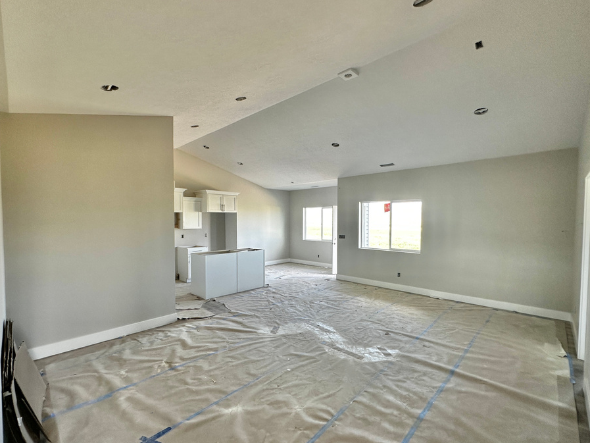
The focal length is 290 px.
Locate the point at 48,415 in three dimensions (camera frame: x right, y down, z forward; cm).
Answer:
(-198, 155, 217)

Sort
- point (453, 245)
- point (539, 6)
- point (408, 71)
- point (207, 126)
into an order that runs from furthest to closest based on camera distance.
point (453, 245) > point (207, 126) > point (408, 71) > point (539, 6)

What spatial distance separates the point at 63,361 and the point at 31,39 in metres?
3.07

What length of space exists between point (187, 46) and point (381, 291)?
5.66 metres

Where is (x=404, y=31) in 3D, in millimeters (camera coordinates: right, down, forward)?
(911, -1596, 2528)

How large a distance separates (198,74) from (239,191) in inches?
238

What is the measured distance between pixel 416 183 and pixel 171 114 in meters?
4.82

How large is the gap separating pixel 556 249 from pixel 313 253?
6.25m

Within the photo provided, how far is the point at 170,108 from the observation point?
3636 millimetres

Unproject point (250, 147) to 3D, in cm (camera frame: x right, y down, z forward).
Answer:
(-99, -163, 637)

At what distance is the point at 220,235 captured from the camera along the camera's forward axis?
8.87 m

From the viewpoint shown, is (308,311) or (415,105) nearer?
(415,105)

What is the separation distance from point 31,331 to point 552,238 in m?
7.16

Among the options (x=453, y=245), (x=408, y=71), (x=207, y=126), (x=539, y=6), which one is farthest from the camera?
(x=453, y=245)

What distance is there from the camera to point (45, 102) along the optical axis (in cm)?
285

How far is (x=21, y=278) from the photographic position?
9.80ft

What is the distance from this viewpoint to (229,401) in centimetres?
241

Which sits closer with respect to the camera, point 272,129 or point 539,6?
point 539,6

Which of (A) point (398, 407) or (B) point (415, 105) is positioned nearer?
(A) point (398, 407)

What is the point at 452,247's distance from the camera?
567 centimetres

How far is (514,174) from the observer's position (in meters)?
5.00

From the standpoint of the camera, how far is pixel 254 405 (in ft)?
7.77

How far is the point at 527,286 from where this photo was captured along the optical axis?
4880 millimetres
